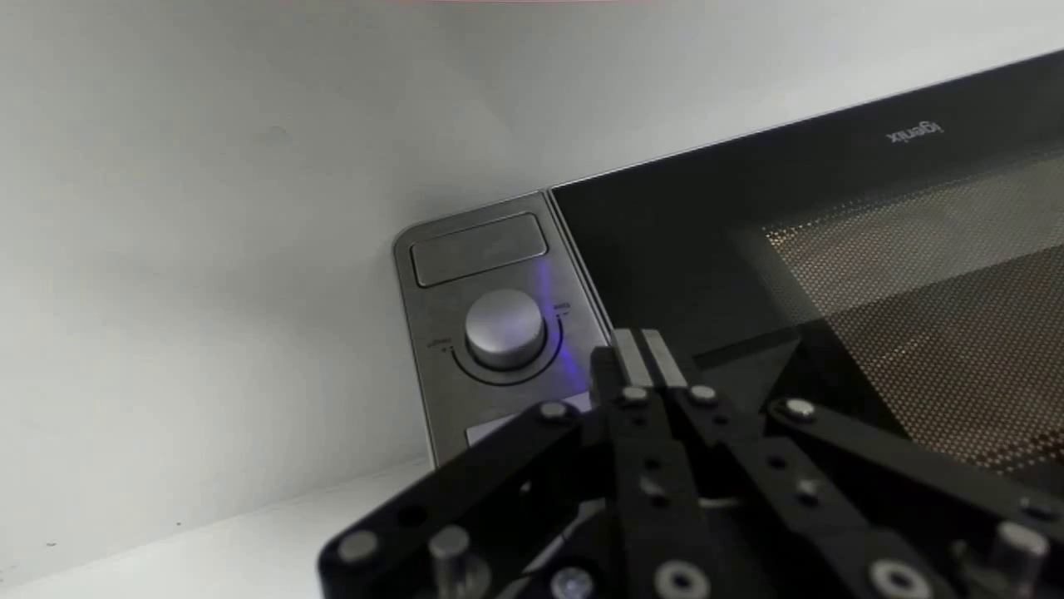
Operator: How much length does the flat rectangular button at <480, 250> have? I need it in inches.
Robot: 2.3 inches
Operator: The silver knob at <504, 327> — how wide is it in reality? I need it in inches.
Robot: 1.2 inches
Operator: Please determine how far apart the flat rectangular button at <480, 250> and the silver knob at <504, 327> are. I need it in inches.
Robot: 2.0 inches
